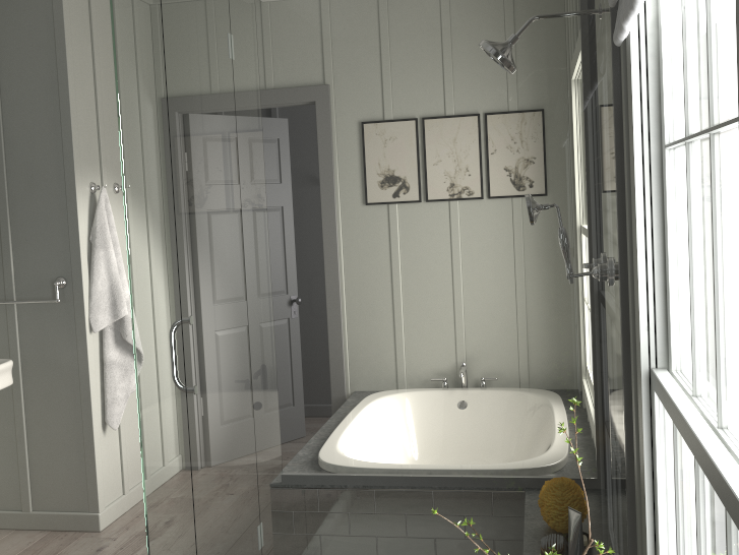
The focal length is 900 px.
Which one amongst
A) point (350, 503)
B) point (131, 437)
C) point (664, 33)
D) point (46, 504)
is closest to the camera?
point (664, 33)

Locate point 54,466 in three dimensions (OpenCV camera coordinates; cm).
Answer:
(-155, 92, 438)

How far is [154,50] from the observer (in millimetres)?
2161

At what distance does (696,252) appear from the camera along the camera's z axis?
143 centimetres

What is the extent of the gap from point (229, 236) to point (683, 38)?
3.76 ft

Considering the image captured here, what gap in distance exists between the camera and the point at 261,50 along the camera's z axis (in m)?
2.11

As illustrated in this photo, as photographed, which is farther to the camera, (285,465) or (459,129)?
(285,465)

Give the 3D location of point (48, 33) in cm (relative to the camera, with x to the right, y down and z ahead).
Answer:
(-152, -115, 418)

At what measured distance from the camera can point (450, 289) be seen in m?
2.08

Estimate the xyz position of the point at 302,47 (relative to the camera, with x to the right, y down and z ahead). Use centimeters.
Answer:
(-16, -54, 209)

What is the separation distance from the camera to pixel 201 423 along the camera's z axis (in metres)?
2.22

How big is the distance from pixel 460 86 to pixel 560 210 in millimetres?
359

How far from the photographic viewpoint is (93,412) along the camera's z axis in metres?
4.32

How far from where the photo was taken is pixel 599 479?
206 cm

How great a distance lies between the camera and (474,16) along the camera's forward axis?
202cm

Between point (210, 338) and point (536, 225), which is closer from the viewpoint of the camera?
point (536, 225)

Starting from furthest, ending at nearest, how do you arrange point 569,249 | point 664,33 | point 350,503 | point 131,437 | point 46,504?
point 131,437 > point 46,504 > point 350,503 > point 569,249 > point 664,33

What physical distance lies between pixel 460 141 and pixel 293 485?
918mm

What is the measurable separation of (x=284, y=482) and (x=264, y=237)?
0.60 m

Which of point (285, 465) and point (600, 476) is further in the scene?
point (285, 465)

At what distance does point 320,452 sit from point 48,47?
114 inches

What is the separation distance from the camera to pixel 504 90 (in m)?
2.02

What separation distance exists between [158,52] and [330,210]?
0.58 meters
